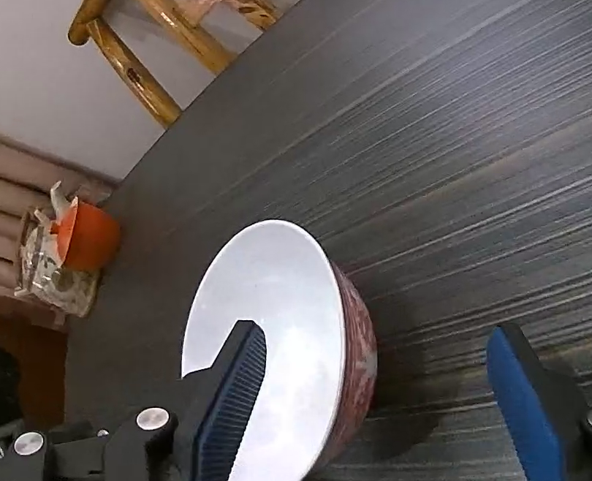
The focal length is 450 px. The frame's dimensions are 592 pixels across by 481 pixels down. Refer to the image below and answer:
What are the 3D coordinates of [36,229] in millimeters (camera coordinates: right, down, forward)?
(-365, -10, 555)

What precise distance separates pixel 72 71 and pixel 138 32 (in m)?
0.19

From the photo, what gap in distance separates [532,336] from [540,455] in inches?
3.05

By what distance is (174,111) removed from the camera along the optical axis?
0.61 metres

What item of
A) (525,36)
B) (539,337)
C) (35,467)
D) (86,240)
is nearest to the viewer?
(35,467)

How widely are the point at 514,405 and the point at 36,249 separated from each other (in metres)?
0.61

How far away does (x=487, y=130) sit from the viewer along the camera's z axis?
6.88 inches

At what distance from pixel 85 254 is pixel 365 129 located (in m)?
0.40

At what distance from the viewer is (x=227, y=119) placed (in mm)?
382

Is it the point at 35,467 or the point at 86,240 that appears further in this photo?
the point at 86,240

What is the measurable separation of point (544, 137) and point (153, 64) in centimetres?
65.3

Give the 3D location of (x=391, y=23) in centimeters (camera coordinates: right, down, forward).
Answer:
(5.4, -13.0, 24.4)

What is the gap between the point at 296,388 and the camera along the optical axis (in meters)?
0.20

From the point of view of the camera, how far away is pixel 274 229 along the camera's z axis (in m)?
0.19

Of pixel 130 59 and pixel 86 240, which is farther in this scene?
pixel 130 59

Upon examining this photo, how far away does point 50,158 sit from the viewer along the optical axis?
0.99 meters

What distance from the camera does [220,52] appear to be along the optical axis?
0.55 m

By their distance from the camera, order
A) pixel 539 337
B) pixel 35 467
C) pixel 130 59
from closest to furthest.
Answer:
pixel 35 467, pixel 539 337, pixel 130 59

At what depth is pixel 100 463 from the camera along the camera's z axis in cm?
7.4

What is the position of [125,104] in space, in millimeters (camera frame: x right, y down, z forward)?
(-333, -250, 792)

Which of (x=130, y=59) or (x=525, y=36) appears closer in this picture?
(x=525, y=36)

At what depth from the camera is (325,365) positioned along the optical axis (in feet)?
0.64

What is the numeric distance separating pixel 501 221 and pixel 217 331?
142 mm
